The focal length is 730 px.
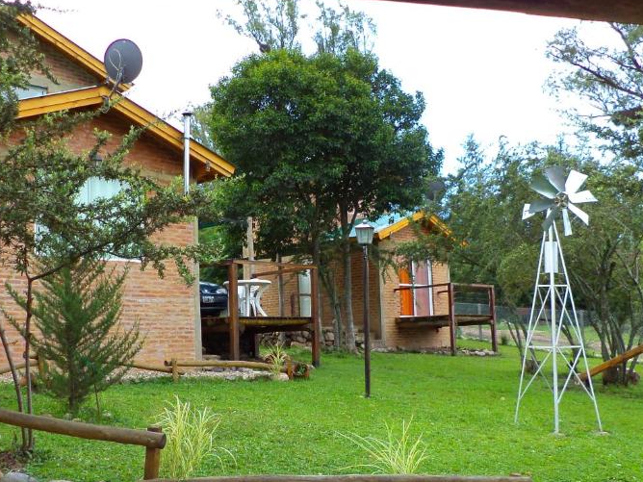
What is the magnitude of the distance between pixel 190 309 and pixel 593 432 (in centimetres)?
757

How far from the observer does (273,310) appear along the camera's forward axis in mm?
24852

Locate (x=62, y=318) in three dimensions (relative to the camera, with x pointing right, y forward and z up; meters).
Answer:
(-3.05, 8.35, -0.91)

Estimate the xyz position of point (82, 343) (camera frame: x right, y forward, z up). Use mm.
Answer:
(-2710, 8050, -1166)

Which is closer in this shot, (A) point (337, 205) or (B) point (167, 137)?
(B) point (167, 137)

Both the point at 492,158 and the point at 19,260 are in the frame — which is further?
the point at 492,158

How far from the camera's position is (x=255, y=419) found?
903 cm

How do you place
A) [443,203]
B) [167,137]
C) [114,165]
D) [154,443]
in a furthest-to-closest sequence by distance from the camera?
[443,203]
[167,137]
[114,165]
[154,443]

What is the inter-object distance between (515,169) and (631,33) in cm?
915

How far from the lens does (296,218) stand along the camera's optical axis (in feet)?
65.6

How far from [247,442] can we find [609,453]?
164 inches

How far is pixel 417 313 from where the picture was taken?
25.6m

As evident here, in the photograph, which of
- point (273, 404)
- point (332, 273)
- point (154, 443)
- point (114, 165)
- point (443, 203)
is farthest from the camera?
point (332, 273)

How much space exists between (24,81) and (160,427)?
118 inches

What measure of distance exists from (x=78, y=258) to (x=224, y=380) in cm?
671

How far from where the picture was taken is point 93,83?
1493 centimetres

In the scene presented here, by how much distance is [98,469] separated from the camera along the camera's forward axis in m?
6.05

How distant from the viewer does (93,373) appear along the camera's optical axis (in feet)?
26.6

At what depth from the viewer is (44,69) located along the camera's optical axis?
642 centimetres

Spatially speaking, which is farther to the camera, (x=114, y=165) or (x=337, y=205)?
(x=337, y=205)

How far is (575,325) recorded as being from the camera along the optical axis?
35.7ft

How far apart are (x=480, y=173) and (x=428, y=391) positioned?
5.54 metres

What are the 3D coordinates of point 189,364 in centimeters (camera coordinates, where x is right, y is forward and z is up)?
(-228, 1238, -213)
